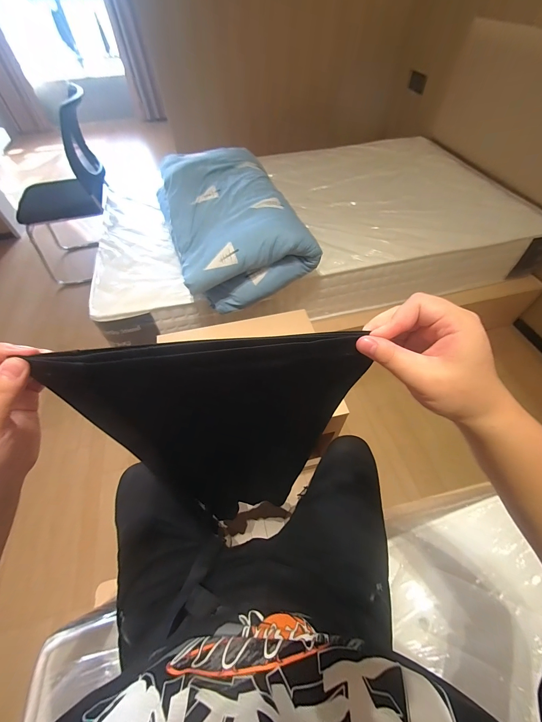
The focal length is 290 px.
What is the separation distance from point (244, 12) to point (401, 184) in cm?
118.2

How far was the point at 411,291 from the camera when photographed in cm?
126.9

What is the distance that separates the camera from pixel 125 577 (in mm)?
519

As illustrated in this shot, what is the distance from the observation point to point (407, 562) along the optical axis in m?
0.587

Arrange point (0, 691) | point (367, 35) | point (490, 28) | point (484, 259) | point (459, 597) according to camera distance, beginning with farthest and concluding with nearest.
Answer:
point (367, 35), point (490, 28), point (484, 259), point (0, 691), point (459, 597)

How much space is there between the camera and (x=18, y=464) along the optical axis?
233 millimetres

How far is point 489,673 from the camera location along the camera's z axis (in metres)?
0.462

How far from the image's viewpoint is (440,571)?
0.564 meters

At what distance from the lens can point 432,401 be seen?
0.744 feet

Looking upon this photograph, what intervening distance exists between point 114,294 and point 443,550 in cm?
118.1

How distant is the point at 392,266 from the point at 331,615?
1155 mm

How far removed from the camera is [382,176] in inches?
58.56

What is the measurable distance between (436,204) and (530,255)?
460 mm

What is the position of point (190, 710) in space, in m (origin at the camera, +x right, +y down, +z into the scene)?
(-0.058, 0.251, 0.206)

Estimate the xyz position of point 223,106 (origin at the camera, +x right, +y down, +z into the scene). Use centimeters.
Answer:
(-28.0, -148.7, 167.6)

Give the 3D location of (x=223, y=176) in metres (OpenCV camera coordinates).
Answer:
(-0.172, -0.671, 1.039)

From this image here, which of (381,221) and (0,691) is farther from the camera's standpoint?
(381,221)

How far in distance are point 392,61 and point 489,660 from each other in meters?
2.646

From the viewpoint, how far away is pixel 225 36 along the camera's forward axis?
1.492 metres

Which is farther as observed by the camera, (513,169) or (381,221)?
(513,169)

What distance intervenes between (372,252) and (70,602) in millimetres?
1602

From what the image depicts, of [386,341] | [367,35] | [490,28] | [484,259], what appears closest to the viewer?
[386,341]

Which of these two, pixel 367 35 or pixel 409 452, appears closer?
pixel 409 452
